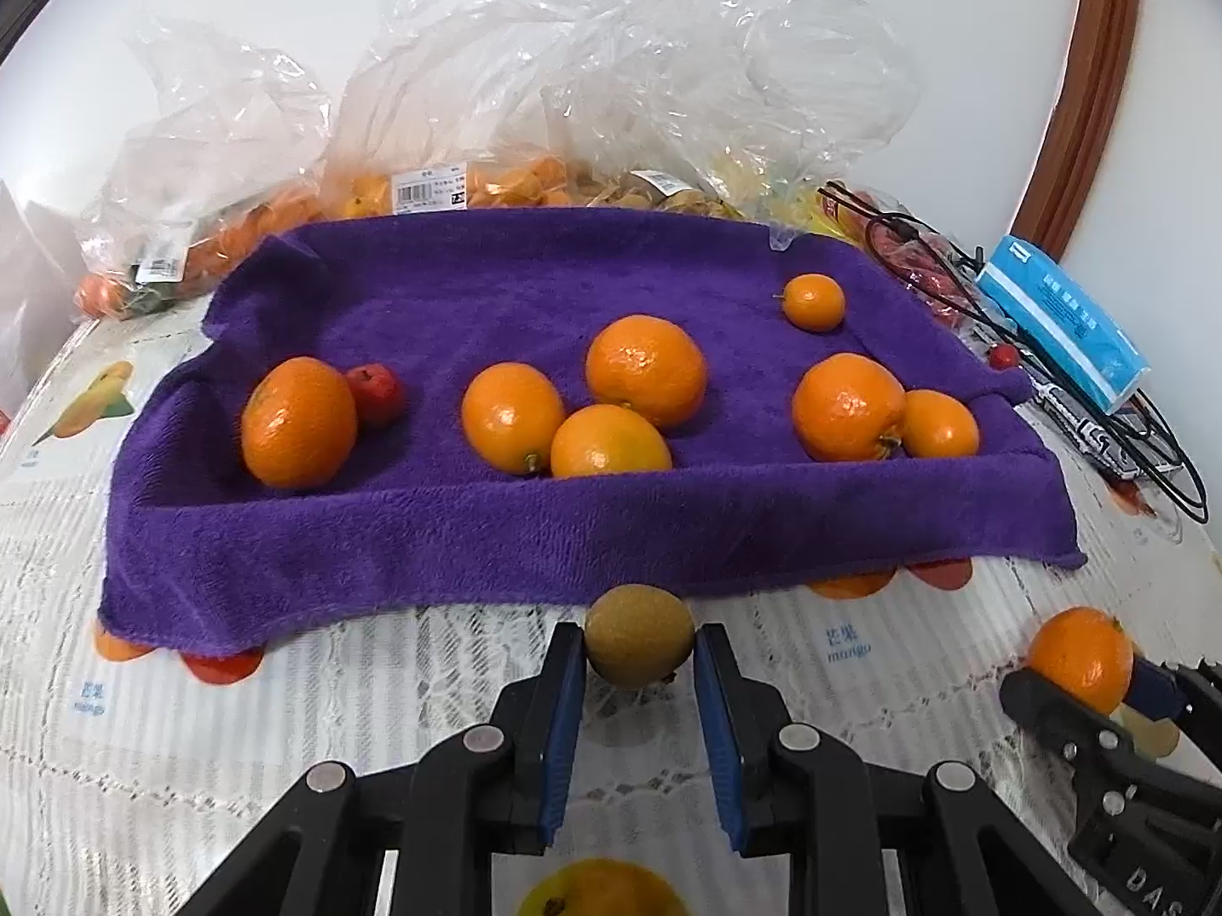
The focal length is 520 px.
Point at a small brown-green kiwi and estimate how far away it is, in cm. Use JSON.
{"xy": [638, 636], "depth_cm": 11.0}
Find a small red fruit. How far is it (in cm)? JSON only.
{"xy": [376, 392], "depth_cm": 15.8}
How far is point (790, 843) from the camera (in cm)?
6.4
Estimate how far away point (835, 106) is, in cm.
19.0
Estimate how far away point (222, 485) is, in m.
0.13
